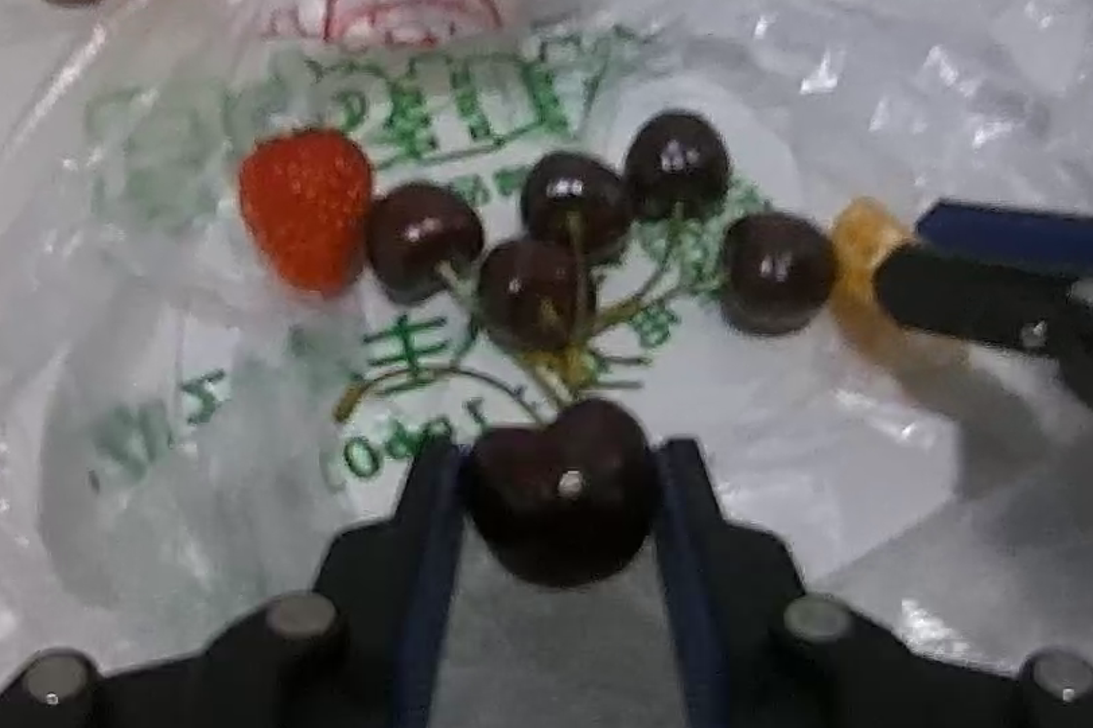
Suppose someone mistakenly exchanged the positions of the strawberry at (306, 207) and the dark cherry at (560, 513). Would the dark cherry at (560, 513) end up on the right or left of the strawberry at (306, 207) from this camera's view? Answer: left
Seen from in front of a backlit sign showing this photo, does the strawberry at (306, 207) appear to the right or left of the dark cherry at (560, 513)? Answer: left
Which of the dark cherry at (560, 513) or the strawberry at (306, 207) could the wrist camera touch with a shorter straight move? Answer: the dark cherry
